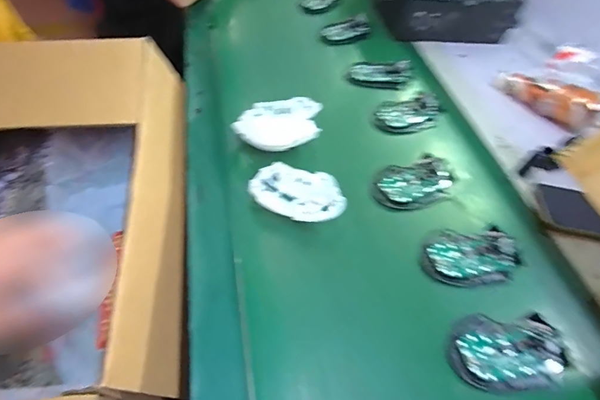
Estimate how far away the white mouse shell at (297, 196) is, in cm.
49.8
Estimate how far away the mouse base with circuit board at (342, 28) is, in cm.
79.7
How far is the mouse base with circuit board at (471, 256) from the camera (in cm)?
46.3
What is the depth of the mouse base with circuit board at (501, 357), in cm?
39.5
